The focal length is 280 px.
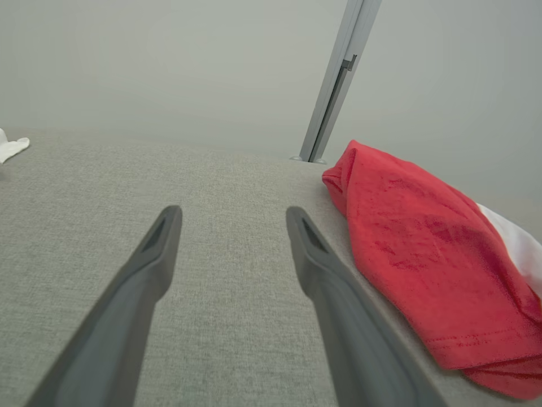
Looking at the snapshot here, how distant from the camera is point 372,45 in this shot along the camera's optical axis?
612 millimetres

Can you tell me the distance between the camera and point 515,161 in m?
0.813

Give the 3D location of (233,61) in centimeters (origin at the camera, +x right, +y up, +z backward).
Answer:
(-8.3, 31.7, -59.9)

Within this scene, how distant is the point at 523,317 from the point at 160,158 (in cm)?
37.9

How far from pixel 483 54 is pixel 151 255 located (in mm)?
836

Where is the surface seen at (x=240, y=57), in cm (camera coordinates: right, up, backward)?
(-6.6, 32.4, -59.7)

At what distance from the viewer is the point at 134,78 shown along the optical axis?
59.9cm

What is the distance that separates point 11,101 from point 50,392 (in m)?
0.871

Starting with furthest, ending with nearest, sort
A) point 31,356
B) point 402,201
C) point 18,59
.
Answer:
point 18,59 → point 402,201 → point 31,356

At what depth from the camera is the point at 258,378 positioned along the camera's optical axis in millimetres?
166

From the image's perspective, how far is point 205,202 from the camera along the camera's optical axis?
0.286m

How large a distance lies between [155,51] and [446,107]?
2.323 feet

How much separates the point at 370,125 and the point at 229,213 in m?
0.577

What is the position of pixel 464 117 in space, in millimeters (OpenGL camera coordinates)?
(488, 219, -726)

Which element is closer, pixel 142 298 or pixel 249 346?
pixel 142 298

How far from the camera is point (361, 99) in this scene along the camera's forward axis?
0.682 m

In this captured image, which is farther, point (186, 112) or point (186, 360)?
point (186, 112)

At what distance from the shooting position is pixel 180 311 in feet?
0.607

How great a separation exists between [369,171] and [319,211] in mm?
74

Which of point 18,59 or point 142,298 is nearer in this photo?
point 142,298

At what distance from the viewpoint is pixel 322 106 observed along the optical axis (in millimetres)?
684

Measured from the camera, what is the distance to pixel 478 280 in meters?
0.208

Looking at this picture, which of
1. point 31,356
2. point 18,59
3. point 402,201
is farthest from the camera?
point 18,59
